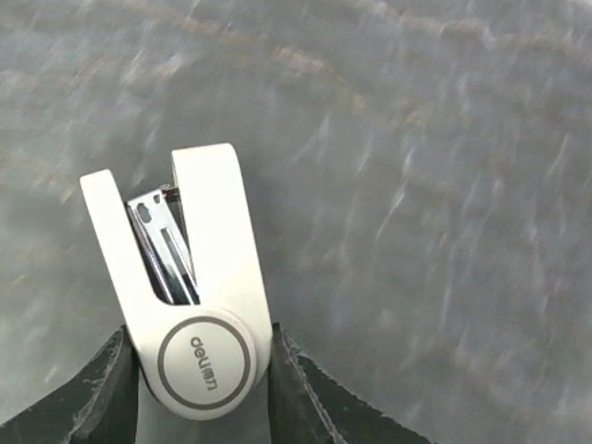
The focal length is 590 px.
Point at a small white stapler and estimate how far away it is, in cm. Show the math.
Pixel: (191, 289)
Edges: (163, 187), (224, 415)
Apparent size = sqrt((224 - 163)^2 + (415 - 187)^2) = 236 px
Actual size ≈ 5.8 cm
Distance = focal length * actual size / apparent size = 590 * 5.8 / 236 = 14.5 cm
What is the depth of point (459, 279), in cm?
17.4
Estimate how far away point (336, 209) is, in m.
0.173
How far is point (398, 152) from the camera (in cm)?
17.7
